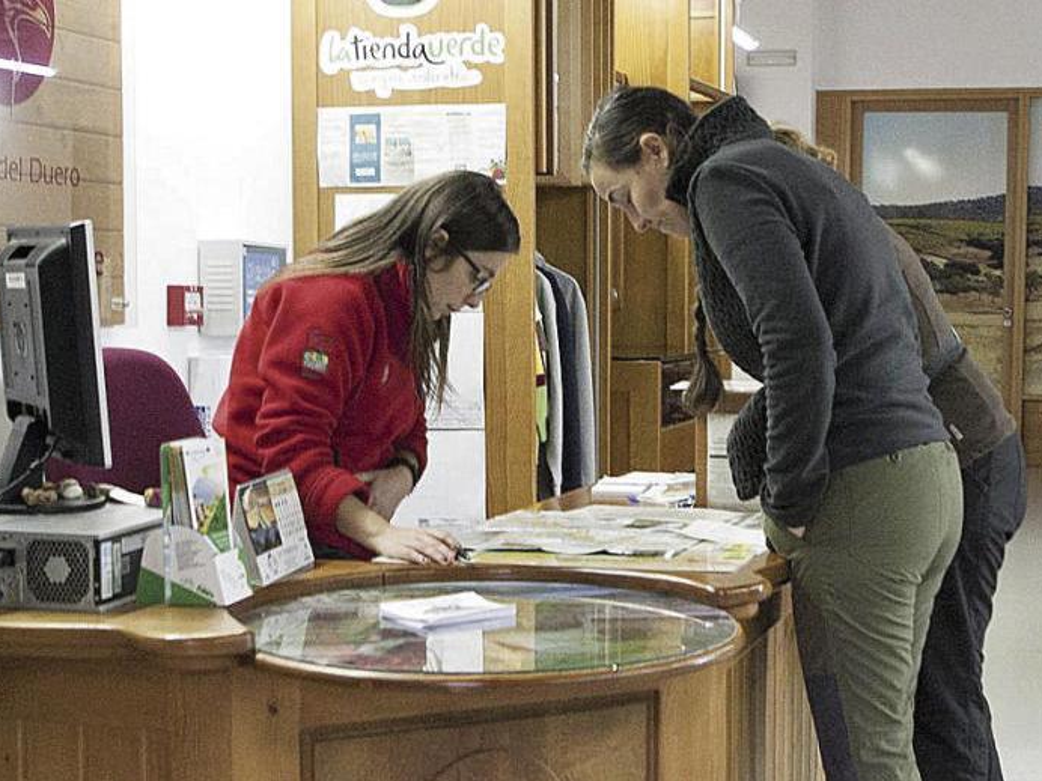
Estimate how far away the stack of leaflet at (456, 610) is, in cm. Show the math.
Edge pixels: (378, 617), (516, 607)
Actual span: about 19.9 cm
Span in the image = sqrt((516 - 378)^2 + (617 - 607)^2) = 138 px
Focal length: about 1890 px
Distance from the camera = focal length * actual span / span in the image = 1890 * 19.9 / 138 = 272.5 cm
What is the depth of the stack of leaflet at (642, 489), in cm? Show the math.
Edge pixels: (590, 487), (696, 490)
Actual span: about 23.3 cm
Span in the image = sqrt((696 - 590)^2 + (490 - 487)^2) = 106 px
Distance from the camera = focal length * actual span / span in the image = 1890 * 23.3 / 106 = 415.4 cm
